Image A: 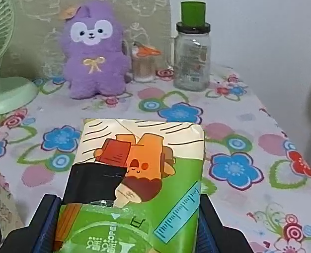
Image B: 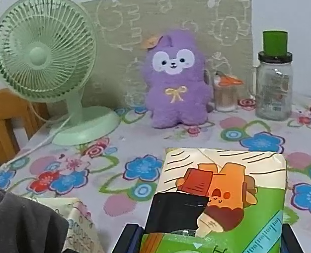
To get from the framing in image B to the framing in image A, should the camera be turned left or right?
right

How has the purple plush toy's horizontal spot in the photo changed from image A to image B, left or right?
right

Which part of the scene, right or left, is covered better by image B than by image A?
left

